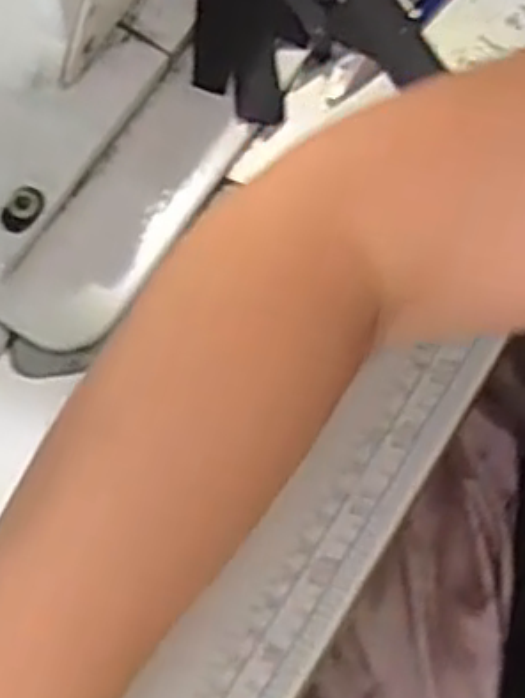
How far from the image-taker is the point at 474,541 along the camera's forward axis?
51.9cm

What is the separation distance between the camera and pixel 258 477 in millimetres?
311

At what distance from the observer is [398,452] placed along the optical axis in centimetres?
36.8

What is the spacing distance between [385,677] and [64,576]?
0.857ft

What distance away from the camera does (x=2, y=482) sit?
0.366m

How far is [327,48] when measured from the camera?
409 mm

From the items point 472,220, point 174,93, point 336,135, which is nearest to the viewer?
point 472,220

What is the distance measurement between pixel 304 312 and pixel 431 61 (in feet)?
0.520

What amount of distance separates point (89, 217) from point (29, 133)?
0.116ft

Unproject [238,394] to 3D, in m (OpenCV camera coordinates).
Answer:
(-0.006, 0.012, 0.305)

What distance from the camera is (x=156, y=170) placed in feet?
1.307

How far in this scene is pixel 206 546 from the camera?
1.024ft

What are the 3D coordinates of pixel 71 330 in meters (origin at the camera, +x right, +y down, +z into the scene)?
(-0.065, -0.007, 0.385)

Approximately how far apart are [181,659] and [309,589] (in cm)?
4.5

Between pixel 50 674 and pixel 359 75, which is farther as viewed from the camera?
pixel 359 75

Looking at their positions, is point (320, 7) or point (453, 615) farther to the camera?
point (453, 615)

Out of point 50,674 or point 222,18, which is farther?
point 222,18

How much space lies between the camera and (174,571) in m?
0.312

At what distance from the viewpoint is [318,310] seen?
0.296 meters

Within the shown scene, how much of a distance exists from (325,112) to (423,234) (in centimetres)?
14.1

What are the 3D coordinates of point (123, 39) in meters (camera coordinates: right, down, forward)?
(-0.050, -0.111, 0.399)

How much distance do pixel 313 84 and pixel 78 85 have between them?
85 mm

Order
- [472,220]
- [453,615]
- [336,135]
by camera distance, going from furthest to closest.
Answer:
[453,615], [336,135], [472,220]
